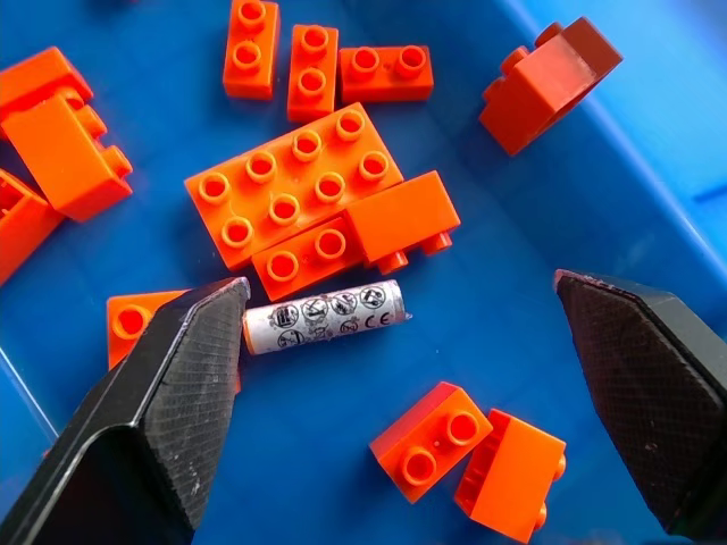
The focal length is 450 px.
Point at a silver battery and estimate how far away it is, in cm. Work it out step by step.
Pixel: (342, 312)
Edges: (320, 296), (329, 340)
Apparent size = √((329 − 320)² + (340 − 296)²) = 45 px
Actual size ≈ 1.3 cm
Distance = focal length × actual size ÷ apparent size = 450 × 1.3 ÷ 45 = 13.0 cm
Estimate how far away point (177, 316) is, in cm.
7.2
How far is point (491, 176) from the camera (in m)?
0.155
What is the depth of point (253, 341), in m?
0.125
